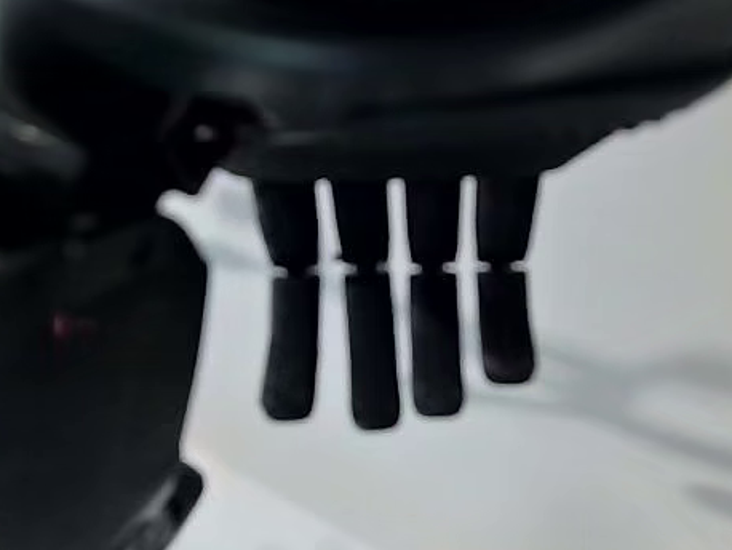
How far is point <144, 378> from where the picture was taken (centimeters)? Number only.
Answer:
7.1
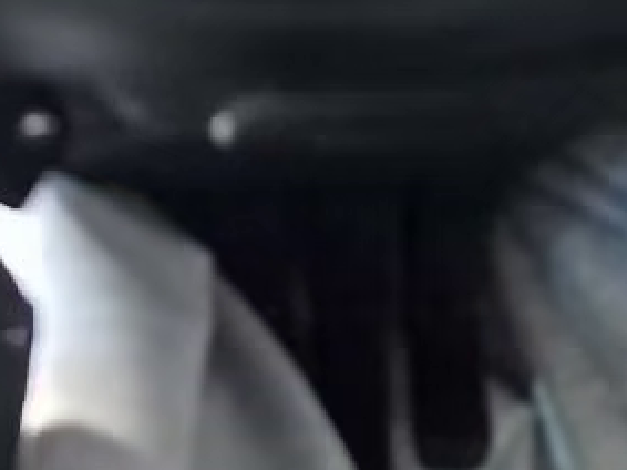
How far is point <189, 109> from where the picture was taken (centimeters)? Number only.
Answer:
5.9
